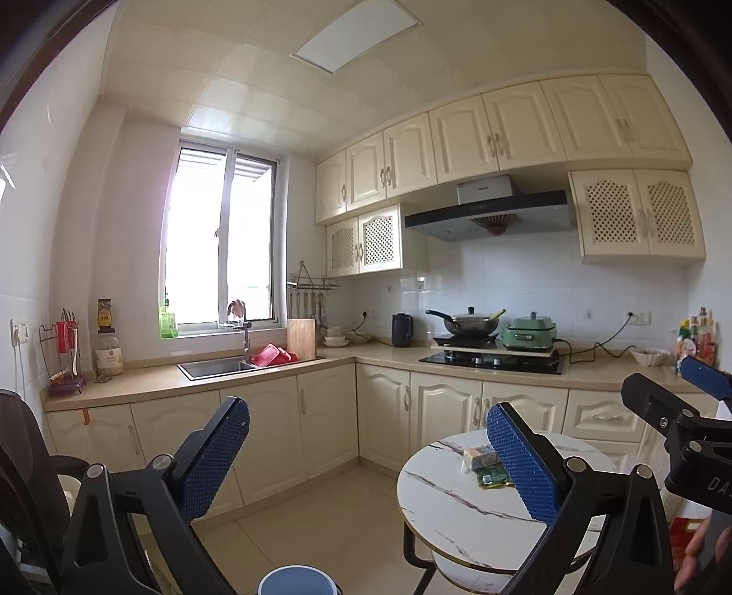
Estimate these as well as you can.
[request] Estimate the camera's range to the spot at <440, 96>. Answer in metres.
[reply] About 1.51 metres.
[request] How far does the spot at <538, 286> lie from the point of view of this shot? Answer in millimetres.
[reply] About 1594 millimetres.
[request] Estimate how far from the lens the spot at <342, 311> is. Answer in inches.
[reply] About 102 inches.
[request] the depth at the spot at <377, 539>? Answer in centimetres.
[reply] About 105 centimetres.
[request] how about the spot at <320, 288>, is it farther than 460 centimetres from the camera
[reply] No.
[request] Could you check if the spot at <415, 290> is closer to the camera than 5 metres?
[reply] Yes.
